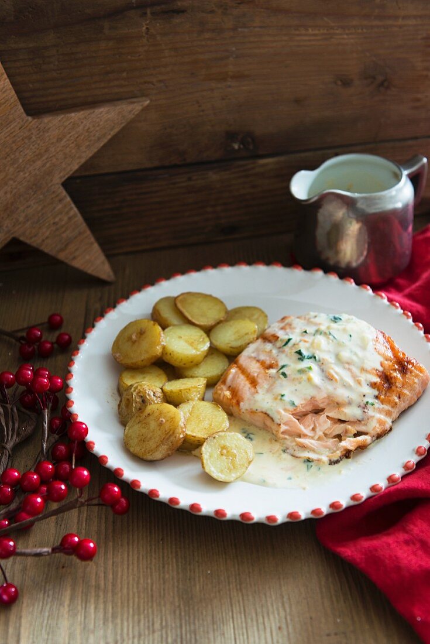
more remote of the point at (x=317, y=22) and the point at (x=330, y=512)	the point at (x=317, y=22)
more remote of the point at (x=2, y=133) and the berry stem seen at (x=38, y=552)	the point at (x=2, y=133)
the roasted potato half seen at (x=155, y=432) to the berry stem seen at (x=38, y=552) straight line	121 mm
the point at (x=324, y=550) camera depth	722 mm
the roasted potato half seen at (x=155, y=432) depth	751 mm
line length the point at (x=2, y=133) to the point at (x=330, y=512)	406 mm
